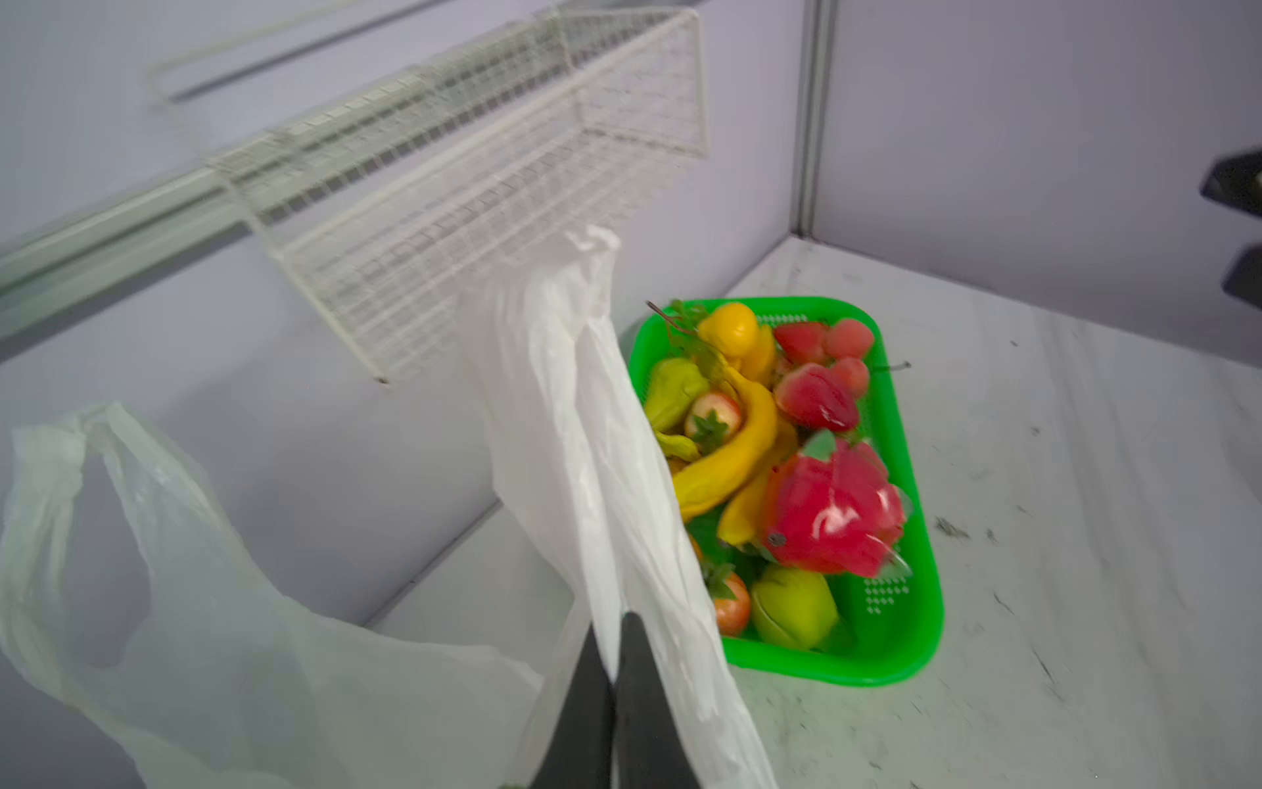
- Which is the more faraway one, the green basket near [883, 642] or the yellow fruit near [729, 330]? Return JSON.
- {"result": "yellow fruit"}
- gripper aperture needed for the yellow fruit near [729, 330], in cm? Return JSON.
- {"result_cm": 5.5}
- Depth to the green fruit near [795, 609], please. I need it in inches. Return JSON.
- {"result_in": 13.7}
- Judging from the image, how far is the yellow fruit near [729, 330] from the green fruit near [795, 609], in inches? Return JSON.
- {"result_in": 10.3}
